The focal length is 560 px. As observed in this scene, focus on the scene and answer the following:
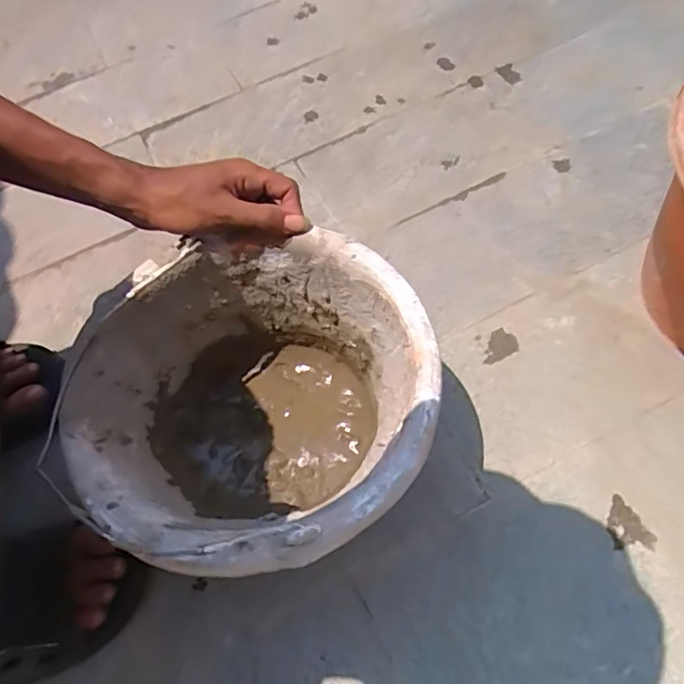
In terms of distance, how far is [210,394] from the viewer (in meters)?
0.519

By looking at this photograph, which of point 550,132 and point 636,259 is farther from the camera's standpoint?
point 550,132

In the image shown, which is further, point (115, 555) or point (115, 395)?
point (115, 555)

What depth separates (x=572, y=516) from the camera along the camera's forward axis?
0.485 metres

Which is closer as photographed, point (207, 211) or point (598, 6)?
point (207, 211)

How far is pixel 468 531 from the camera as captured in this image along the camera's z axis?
0.481 m

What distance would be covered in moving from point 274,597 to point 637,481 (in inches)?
13.05

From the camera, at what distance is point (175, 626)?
464 millimetres

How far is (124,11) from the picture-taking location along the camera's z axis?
0.930 m

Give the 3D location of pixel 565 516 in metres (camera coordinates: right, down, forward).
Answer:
(0.195, 0.151, 0.485)

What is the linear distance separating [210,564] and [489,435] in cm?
29.2

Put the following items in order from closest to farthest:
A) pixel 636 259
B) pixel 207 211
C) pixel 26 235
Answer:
pixel 207 211, pixel 636 259, pixel 26 235

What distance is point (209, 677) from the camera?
449 mm

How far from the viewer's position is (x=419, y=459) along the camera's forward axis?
35.1 cm

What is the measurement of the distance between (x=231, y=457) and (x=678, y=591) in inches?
15.16

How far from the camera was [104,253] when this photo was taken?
0.660 meters

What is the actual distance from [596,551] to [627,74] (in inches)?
24.24

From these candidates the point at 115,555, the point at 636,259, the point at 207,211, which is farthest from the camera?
the point at 636,259

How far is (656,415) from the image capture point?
1.686 ft

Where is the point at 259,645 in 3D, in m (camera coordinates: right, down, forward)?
(-0.067, 0.250, 0.459)

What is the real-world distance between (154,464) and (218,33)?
72.8cm

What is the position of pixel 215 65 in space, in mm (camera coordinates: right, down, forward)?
(-185, -402, 812)

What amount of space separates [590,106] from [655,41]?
179 millimetres
